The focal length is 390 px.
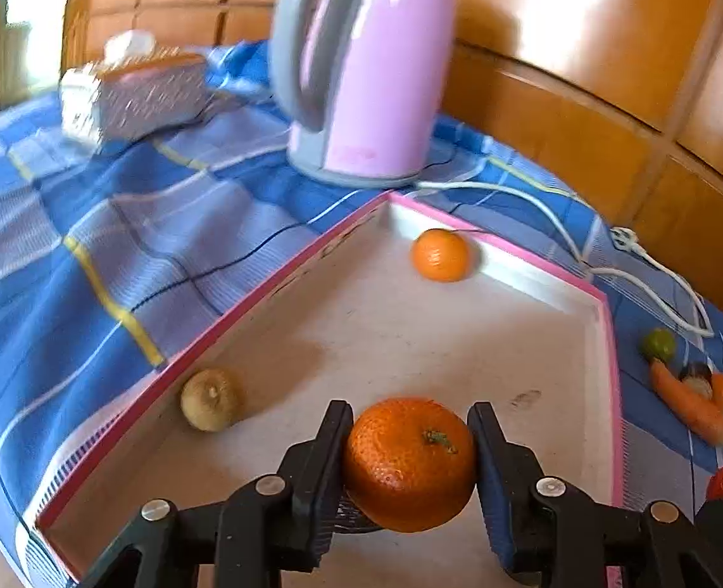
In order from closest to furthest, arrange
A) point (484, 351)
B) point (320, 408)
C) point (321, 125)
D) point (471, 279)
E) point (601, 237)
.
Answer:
point (320, 408), point (484, 351), point (471, 279), point (321, 125), point (601, 237)

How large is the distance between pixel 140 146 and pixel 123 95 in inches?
2.55

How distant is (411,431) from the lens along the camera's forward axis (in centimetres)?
9.4

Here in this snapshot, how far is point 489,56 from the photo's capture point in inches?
16.64

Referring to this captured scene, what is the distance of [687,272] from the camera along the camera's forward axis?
15.70 inches

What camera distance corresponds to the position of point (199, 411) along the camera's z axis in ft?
0.440

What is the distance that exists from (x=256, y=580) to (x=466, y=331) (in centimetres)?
20.2

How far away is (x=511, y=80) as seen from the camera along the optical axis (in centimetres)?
42.2

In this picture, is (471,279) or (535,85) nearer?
(471,279)

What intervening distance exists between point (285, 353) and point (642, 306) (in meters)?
0.323

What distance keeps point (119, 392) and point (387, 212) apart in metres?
0.225

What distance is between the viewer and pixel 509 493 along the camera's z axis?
72 millimetres

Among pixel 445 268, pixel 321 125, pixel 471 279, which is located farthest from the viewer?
pixel 321 125

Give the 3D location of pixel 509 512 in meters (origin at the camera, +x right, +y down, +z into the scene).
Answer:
(0.030, 0.046, 0.067)

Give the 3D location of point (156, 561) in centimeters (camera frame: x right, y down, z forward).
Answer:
(-4.0, 4.8, 5.2)

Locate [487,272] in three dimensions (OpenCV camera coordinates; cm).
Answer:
(9.5, -1.7, 28.5)

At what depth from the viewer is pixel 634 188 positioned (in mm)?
402

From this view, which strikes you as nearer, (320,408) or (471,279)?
(320,408)

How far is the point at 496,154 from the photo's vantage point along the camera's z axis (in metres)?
0.457

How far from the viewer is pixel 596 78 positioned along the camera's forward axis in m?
0.363

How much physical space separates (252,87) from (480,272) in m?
0.502

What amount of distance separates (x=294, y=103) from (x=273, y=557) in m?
0.301

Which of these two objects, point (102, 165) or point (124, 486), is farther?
point (102, 165)
